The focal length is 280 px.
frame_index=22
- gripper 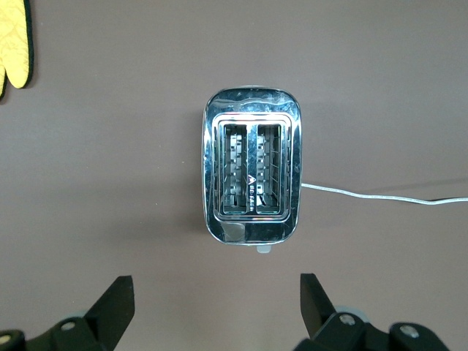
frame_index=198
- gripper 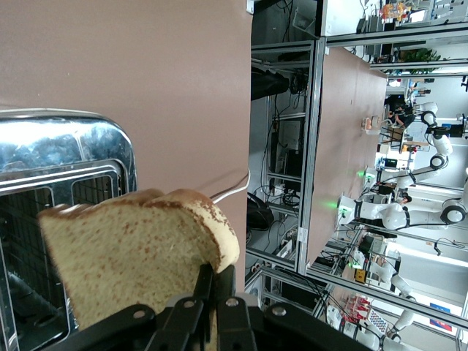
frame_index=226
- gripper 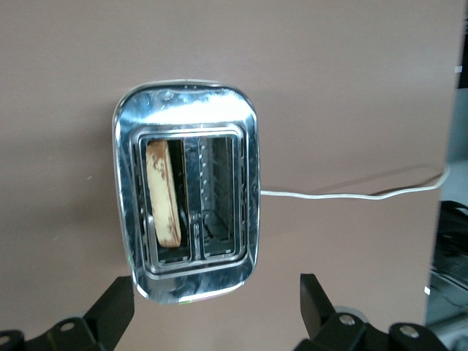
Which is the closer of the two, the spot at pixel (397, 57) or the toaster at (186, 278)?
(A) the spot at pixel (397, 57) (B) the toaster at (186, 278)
(B) the toaster at (186, 278)
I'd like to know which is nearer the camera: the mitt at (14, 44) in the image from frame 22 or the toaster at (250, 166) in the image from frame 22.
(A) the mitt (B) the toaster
(B) the toaster
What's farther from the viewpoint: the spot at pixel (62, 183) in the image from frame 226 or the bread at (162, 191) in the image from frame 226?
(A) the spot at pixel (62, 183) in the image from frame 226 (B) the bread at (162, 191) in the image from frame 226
(A) the spot at pixel (62, 183) in the image from frame 226
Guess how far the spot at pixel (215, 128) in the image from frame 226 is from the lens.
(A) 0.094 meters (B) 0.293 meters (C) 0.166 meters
(B) 0.293 meters
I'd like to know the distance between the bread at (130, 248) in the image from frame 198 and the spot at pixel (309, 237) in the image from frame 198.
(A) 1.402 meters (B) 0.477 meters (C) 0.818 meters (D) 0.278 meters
(A) 1.402 meters
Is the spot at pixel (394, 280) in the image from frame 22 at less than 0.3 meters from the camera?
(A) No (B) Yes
(A) No
